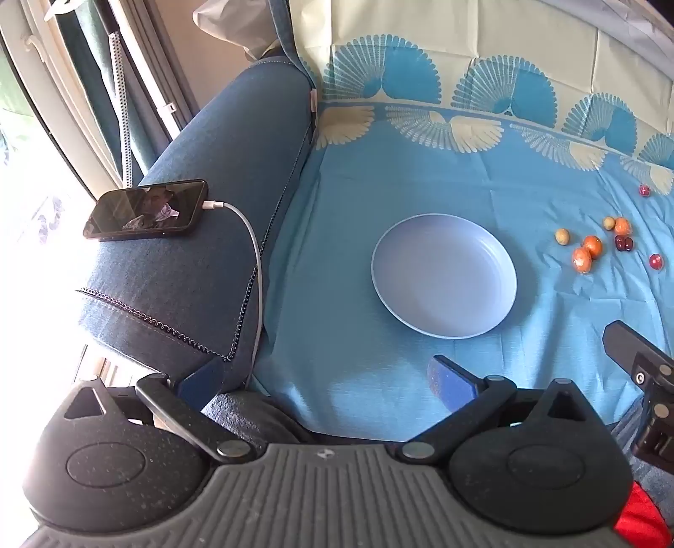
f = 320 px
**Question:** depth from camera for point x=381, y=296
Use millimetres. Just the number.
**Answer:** 367

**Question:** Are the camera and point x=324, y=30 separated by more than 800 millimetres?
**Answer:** no

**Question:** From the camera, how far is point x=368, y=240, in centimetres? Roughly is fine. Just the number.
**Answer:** 44

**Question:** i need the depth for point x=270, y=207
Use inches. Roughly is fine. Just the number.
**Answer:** 17

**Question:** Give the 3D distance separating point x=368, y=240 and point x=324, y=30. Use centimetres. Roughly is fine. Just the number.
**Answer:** 48

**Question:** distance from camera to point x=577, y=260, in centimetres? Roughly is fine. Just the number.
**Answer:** 36

